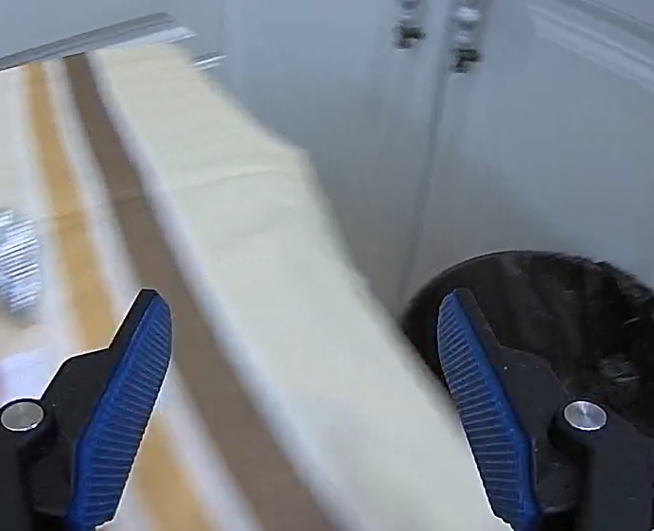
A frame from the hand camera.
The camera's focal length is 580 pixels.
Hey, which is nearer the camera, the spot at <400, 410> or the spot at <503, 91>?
the spot at <400, 410>
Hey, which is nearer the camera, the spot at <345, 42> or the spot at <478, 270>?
the spot at <478, 270>
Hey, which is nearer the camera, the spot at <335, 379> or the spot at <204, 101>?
the spot at <335, 379>
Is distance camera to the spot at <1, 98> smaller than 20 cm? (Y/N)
N
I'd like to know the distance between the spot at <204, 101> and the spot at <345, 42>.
35.0 cm
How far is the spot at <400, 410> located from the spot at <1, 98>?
35.6 cm
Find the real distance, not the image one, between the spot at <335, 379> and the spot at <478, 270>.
32.9 cm
